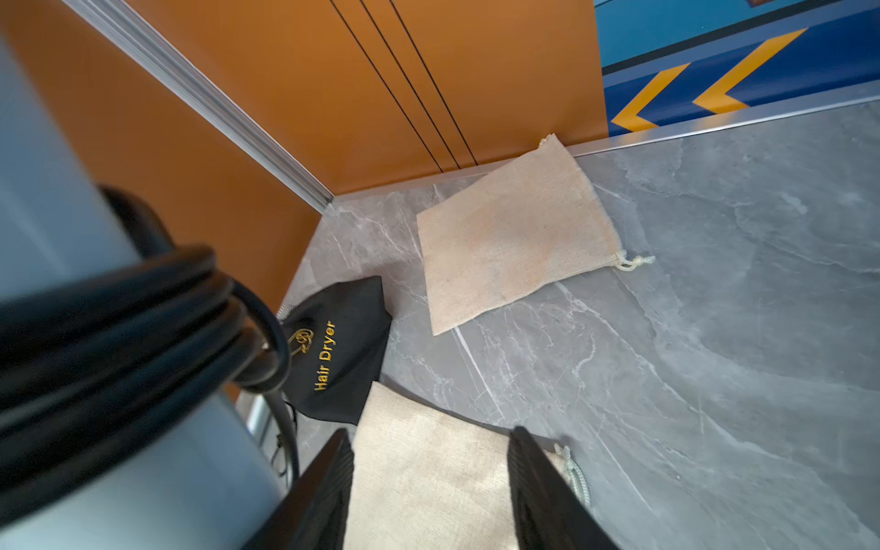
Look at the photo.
Q1. Counting pixel rows from the top of the image, which of the black pouch at [337, 327] or the beige pouch at [520, 232] has the higher row index?
A1. the black pouch

Q2. Sweeping the black pouch at [337, 327] farther from the beige pouch at [520, 232]: fingers go on which side of the black pouch at [337, 327], left or right, in the camera view?
A2. right

Q3. Which side of the beige pouch at [520, 232], left or right from the camera's view, is farther from the black pouch at [337, 327] for a hand to reach in?
A3. right

